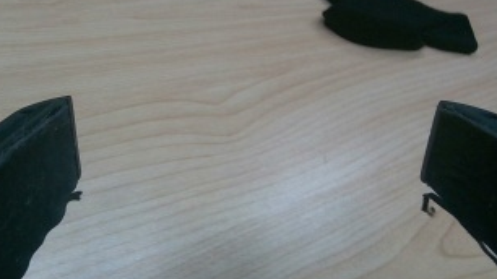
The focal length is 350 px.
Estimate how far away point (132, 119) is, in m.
0.190
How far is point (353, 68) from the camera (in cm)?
25.0
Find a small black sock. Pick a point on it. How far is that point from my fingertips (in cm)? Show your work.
Where the fingertips would meet: pixel (247, 122), depth: about 11.4 cm
Small black sock: pixel (379, 18), depth: about 26.9 cm
Ahead = object depth - fingertip depth = 26.9 - 11.4 = 15.5 cm
Right of the fingertips: about 11.4 cm
Down from the fingertips: about -6.9 cm
Total distance = sqrt(ahead^2 + right^2 + down^2) = sqrt(15.5^2 + 11.4^2 + (-6.9)^2) = 20.4 cm
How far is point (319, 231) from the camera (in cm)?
15.0
